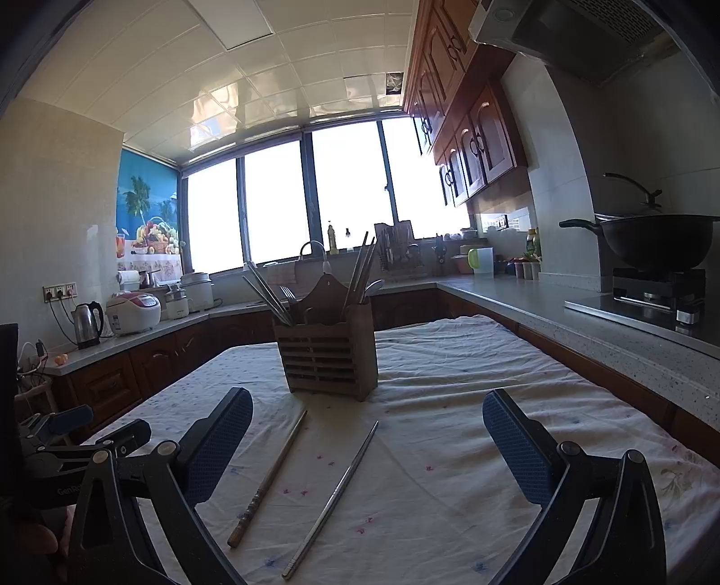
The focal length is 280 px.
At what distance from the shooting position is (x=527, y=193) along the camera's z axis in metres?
1.191

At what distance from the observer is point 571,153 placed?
54.2cm

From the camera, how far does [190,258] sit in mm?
2215

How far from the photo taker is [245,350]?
72.4 cm

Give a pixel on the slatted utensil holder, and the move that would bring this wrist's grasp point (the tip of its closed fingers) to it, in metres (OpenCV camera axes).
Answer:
[328, 355], offset (-0.054, 0.029, 0.257)

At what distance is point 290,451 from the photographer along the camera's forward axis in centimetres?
26.7

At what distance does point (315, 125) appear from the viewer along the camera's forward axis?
2.003 meters

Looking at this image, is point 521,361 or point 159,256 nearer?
point 521,361

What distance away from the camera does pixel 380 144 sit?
6.710 ft

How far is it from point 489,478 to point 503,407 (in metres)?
0.153

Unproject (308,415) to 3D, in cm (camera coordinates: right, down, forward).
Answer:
(-7.6, 14.2, 34.8)

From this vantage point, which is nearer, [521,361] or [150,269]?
[521,361]

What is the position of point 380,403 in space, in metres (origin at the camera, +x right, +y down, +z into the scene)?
(0.019, 0.128, 0.360)

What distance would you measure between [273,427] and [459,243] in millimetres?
1892

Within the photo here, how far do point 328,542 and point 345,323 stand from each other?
0.264 m

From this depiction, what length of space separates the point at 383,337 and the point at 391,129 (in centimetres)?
210.4

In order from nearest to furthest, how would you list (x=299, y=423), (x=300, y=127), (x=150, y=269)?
(x=299, y=423) < (x=150, y=269) < (x=300, y=127)

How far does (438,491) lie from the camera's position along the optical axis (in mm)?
184
